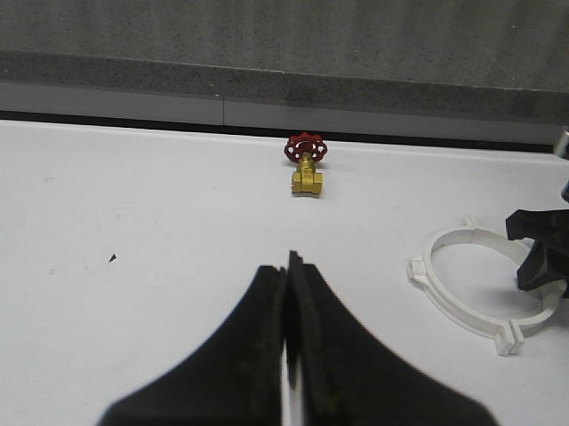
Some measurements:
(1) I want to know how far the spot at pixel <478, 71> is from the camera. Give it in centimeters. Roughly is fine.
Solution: 56 cm.
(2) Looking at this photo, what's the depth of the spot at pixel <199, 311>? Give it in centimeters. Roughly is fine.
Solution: 37 cm.
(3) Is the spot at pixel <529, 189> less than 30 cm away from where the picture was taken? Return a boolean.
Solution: False
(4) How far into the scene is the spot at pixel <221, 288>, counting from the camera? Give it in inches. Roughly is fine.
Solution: 15 in.
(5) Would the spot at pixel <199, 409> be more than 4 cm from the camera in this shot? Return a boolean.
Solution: True
